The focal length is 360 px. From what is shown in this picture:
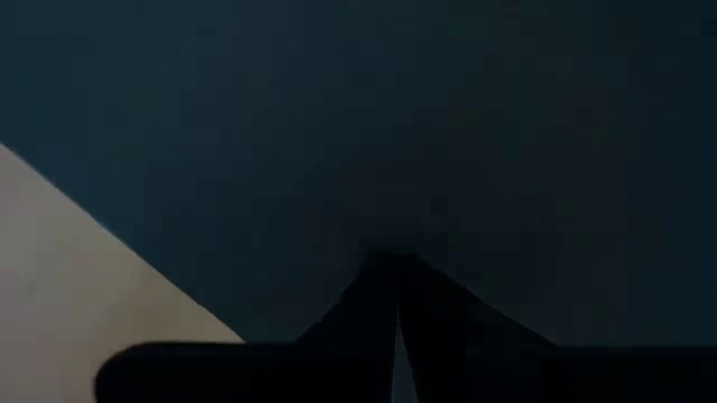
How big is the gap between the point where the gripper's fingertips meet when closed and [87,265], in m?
0.094

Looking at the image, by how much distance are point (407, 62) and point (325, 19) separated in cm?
2.4

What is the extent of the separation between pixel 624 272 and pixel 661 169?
1.18 inches

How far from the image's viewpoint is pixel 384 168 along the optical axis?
99 mm

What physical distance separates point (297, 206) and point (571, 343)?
9.2 centimetres

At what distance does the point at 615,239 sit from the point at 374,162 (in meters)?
0.071

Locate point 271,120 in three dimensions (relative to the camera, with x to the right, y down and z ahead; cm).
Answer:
(-2.4, -2.3, 9.8)

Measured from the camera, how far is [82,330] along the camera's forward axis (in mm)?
114

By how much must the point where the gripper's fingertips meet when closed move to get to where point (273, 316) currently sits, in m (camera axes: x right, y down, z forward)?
(-0.037, 0.015, 0.002)

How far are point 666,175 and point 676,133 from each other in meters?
0.011

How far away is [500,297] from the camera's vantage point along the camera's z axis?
0.348ft

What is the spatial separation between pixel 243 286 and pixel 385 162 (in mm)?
56

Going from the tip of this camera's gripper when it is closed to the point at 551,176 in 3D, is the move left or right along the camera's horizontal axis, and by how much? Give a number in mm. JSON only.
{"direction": "right", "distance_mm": 41}

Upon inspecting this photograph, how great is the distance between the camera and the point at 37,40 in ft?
0.320

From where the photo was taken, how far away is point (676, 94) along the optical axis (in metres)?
0.091

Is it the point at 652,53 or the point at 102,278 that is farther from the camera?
the point at 102,278

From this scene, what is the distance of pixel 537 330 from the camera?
10.9 cm

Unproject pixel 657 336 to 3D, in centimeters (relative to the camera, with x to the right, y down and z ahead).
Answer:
(8.9, 3.9, 10.7)

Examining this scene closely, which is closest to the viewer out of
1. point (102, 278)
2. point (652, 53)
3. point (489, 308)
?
point (489, 308)

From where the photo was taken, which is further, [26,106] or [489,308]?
[26,106]

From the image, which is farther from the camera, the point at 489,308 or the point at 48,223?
the point at 48,223

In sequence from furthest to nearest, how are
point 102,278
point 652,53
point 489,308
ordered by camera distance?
point 102,278, point 652,53, point 489,308

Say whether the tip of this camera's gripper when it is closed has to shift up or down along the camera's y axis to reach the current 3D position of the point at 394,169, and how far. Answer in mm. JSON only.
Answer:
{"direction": "up", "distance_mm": 29}

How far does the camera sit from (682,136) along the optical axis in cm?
9.3

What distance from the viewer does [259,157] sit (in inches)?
3.96

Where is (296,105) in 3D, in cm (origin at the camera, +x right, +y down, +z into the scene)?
(-1.8, -2.7, 9.7)

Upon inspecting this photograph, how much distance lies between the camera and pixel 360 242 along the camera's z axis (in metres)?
0.104
